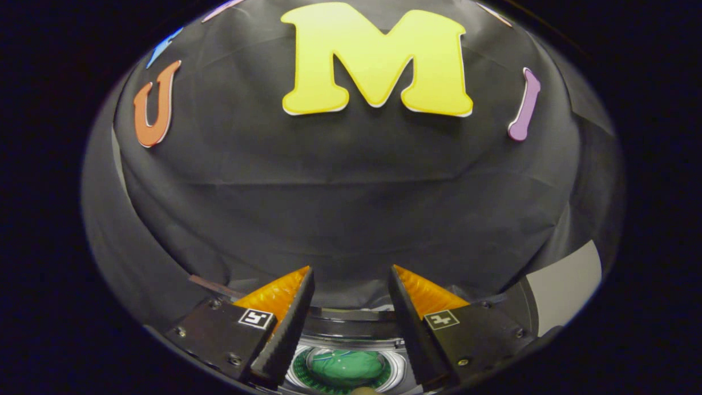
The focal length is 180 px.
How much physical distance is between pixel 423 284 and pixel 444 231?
46.5cm

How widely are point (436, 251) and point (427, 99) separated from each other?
543 mm

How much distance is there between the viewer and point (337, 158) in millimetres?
357

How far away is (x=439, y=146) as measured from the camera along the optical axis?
1.113ft

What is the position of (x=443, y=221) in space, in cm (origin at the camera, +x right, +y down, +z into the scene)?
(26.7, 8.1, 48.0)

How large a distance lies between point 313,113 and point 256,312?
337 millimetres

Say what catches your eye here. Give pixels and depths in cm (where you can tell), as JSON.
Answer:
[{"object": "washing machine", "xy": [350, 323]}, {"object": "black cloth wall", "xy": [350, 206], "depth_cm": 43.2}, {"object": "pale grey panel", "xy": [567, 286]}, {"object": "thin brownish strip", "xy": [213, 286]}]

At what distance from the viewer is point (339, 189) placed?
40.3cm

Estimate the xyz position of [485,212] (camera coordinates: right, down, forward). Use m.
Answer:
(0.419, 0.055, 0.460)

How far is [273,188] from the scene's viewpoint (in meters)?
0.396

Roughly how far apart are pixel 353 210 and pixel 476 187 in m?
0.336

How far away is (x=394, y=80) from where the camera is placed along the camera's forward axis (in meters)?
0.249

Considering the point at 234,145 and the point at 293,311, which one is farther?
the point at 234,145

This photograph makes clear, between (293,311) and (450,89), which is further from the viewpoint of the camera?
(450,89)

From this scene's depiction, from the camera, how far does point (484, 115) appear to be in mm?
283

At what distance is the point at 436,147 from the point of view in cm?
34.1

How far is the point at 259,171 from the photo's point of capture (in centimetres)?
36.9

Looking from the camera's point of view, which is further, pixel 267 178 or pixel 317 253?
pixel 317 253
